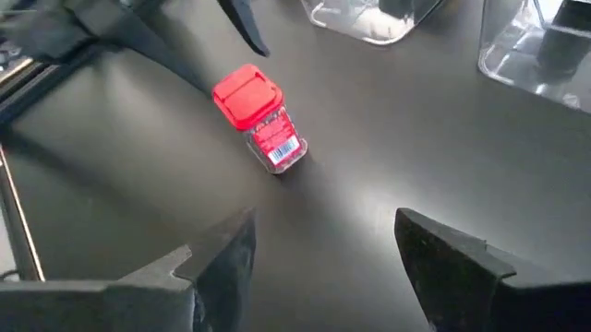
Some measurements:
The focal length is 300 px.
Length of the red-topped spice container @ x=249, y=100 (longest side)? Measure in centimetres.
10.1 centimetres
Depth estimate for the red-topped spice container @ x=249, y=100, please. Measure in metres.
0.248 metres
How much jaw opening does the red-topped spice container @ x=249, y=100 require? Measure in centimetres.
4.3 centimetres
